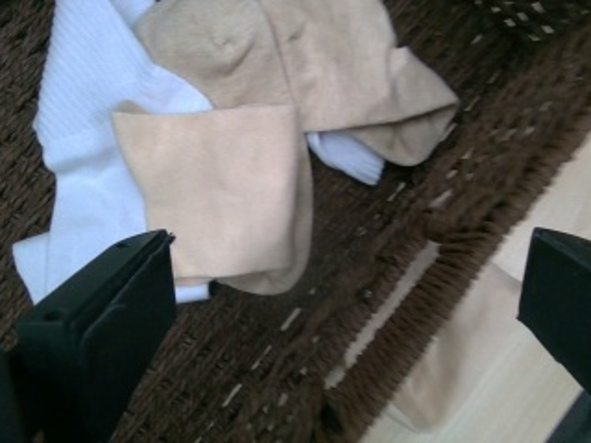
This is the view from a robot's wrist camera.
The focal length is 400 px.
(1) Of pixel (503, 392) and pixel (78, 294), which sits deeper in the scene?
Options: pixel (503, 392) | pixel (78, 294)
Solution: pixel (503, 392)
(2) Distance between pixel (102, 383) and pixel (414, 386) please
Options: 344 mm | 215 mm
Solution: 215 mm
(3) How far is pixel (102, 383) from where the picture was taken?
Options: 12 mm | 67 mm | 22 mm | 38 mm
Solution: 67 mm
(4) Next: pixel (126, 82) or pixel (414, 386), which is closer to the camera?
Options: pixel (126, 82) | pixel (414, 386)
Solution: pixel (126, 82)
